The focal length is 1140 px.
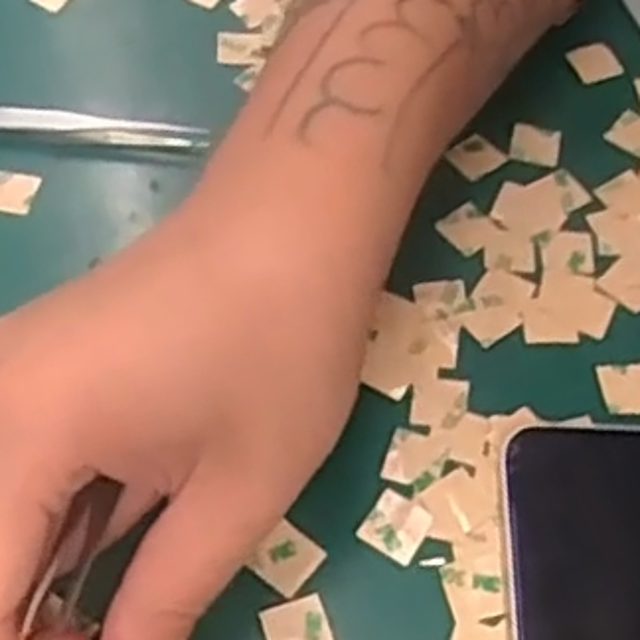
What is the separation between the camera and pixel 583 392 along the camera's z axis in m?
0.32

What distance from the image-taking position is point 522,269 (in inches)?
13.38

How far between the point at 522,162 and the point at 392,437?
0.11 m

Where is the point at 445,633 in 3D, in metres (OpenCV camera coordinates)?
(0.030, 0.076, 0.282)

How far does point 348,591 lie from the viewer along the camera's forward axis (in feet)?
0.94

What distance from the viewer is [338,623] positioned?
282 millimetres

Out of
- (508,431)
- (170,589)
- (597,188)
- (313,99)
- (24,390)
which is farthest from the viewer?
(597,188)

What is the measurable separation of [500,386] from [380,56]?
0.10 meters

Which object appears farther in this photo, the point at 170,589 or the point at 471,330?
the point at 471,330

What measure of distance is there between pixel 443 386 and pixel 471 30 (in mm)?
98

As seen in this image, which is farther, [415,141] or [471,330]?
[471,330]

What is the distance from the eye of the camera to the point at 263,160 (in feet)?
0.90

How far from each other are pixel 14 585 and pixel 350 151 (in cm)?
12.3

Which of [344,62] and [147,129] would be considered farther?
[147,129]

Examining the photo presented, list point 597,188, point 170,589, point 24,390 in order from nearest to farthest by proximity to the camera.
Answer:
1. point 24,390
2. point 170,589
3. point 597,188

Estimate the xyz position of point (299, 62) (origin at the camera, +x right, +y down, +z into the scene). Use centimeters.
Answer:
(-0.5, -6.7, 29.1)

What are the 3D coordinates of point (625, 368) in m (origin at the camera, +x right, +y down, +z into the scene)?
(0.086, 0.013, 0.321)

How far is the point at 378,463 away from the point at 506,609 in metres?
0.05

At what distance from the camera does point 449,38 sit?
0.981ft

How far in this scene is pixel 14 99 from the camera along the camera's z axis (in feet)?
1.21

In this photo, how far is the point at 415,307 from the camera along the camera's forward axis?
331mm

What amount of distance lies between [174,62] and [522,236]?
0.434 feet

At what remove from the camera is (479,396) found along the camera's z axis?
316 millimetres
